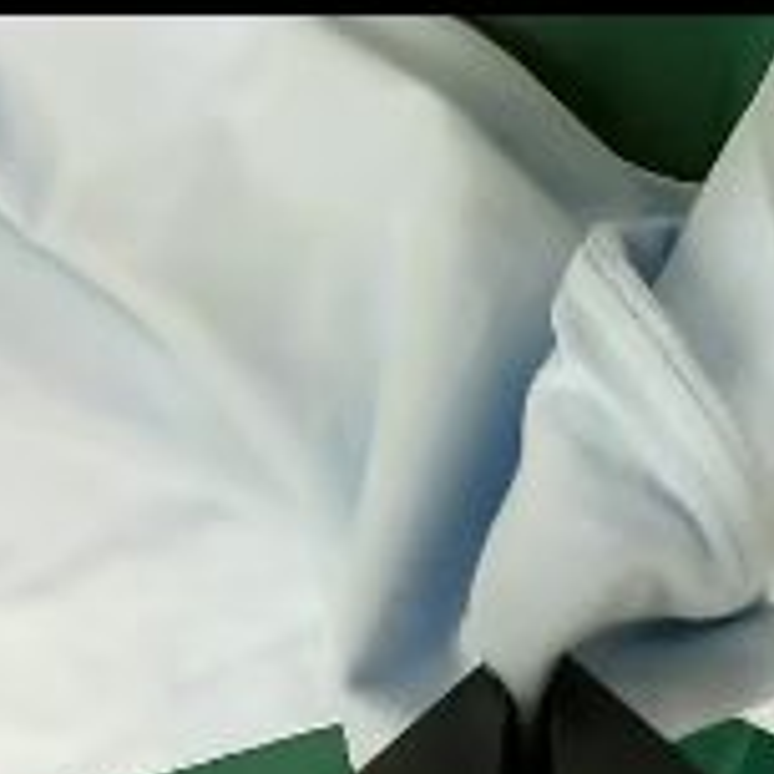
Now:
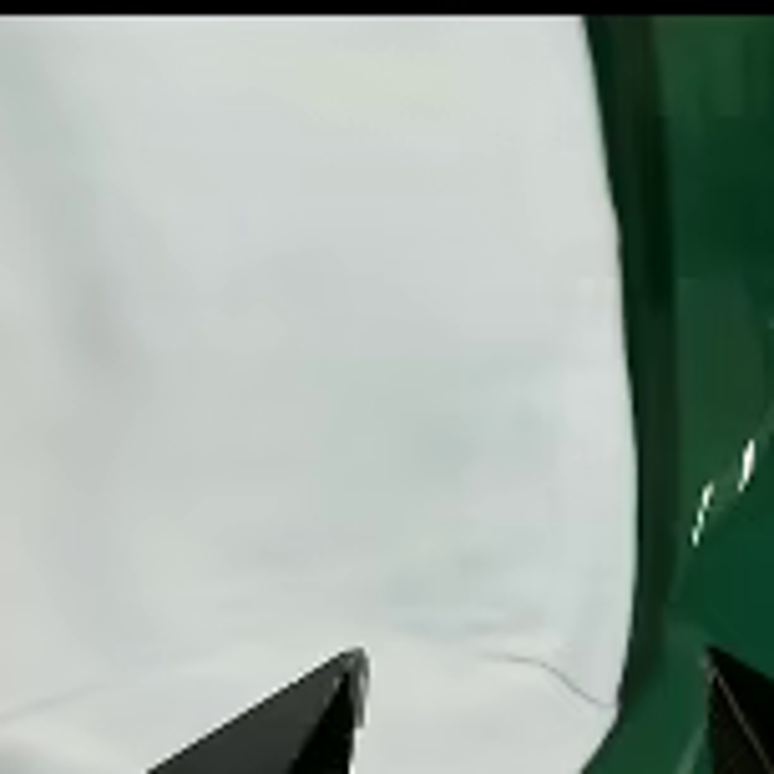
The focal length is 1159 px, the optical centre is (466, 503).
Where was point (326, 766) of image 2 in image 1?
on the gripper
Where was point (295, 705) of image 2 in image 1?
on the gripper
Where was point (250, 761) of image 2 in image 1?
on the gripper
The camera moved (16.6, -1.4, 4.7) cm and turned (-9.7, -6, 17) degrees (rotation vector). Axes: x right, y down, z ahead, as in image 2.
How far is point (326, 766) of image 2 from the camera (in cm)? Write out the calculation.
Same point in image 1: it moves with the camera, so can't triangulate
Depth ≈ 15.1 cm
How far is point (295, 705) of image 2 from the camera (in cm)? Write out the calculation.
Same point in image 1: it moves with the camera, so can't triangulate
Depth ≈ 14.8 cm
